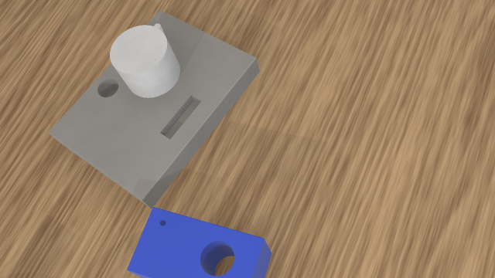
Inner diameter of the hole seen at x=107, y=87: 2 centimeters
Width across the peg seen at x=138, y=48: 5 centimeters
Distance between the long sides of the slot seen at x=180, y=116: 1 centimeter
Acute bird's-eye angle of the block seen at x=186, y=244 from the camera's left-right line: 18°
